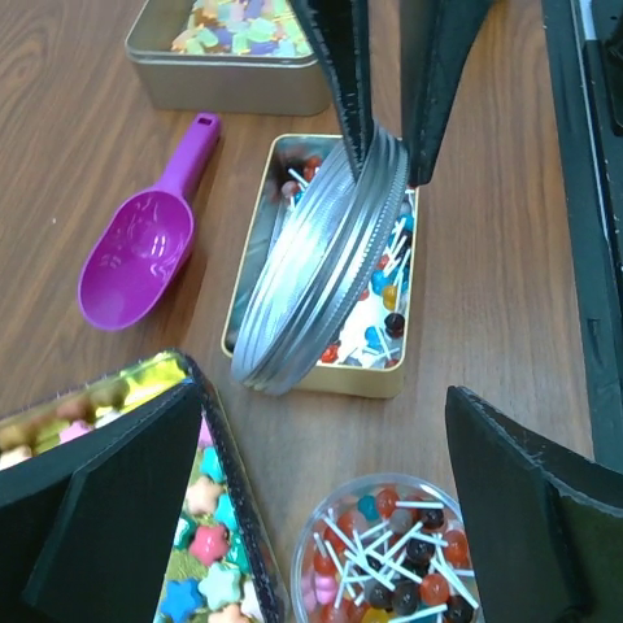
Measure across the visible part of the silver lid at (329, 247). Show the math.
Physical size ~ 7.7 cm
Opposite edges: (255, 388), (390, 133)
Apparent size = sqrt((390 - 255)**2 + (388 - 133)**2) = 289 px
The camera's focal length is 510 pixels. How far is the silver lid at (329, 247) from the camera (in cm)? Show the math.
Depth = focal length * physical size / apparent size = 510 * 7.7 / 289 = 13.6 cm
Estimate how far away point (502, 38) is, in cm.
50.8
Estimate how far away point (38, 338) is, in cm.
38.4
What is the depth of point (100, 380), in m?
0.307
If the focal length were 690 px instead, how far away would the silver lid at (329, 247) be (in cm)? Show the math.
Depth = focal length * physical size / apparent size = 690 * 7.7 / 289 = 18.4 cm
